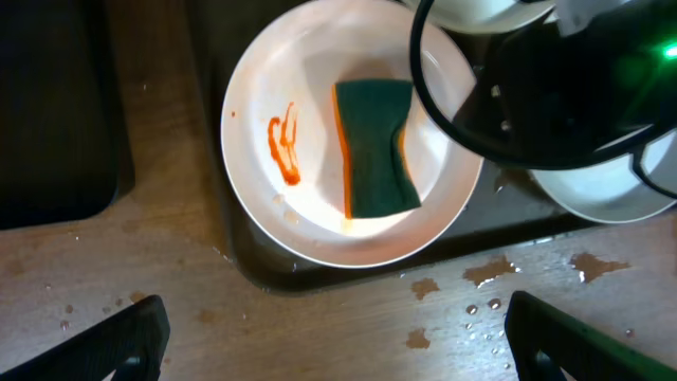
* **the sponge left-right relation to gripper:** right
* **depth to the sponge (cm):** 22.6
